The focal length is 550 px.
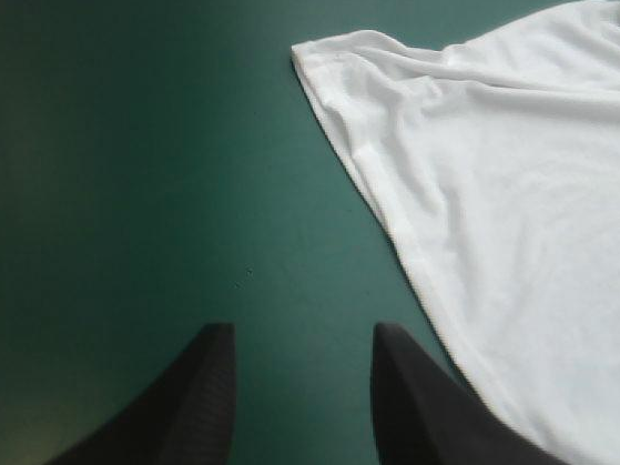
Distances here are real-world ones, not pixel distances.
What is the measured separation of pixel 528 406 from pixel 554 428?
2.1cm

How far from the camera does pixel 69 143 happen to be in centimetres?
41.9

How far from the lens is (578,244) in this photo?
41.5 centimetres

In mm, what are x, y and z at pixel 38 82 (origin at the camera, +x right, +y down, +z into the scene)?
(-214, -119, 431)

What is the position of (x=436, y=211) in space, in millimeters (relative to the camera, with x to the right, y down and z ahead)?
(96, -16, 416)

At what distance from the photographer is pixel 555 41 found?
46.1 centimetres

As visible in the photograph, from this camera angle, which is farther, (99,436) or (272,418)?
(272,418)

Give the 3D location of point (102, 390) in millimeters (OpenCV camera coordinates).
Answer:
(-139, 105, 371)

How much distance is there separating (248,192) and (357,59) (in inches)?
5.66

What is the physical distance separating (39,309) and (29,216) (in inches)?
2.73

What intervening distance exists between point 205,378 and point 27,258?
354 millimetres

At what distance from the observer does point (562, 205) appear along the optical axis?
422 mm

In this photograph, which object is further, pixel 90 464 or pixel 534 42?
pixel 534 42

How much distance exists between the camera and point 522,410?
379 millimetres

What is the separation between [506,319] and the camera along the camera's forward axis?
396mm

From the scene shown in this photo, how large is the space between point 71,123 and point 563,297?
39.1 cm

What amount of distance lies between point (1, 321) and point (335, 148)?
26.9cm

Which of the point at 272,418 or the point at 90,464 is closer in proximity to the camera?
the point at 90,464

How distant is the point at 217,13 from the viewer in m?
0.46

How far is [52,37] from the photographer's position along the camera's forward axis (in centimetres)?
44.3

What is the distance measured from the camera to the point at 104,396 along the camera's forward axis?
37.0cm
